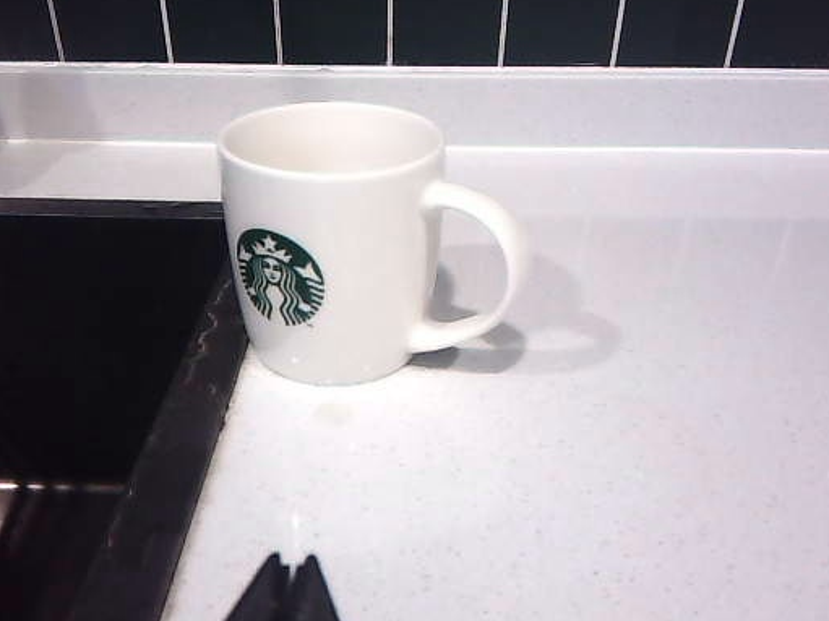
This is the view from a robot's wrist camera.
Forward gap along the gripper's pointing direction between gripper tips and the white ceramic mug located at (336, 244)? approximately 16.5 cm
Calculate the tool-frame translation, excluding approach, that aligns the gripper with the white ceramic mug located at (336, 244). left by 0.6 cm, then down by 3.6 cm
